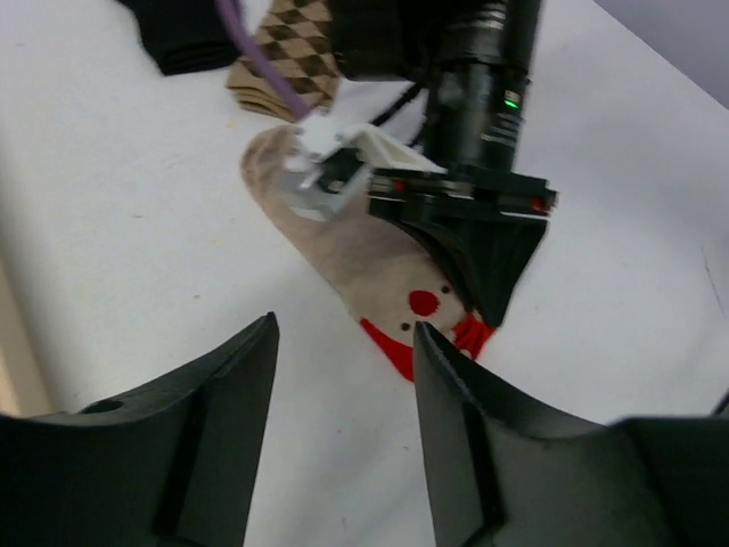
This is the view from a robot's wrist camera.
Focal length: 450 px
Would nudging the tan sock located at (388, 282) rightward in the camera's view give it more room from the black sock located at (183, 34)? yes
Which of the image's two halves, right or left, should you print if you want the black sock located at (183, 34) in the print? left
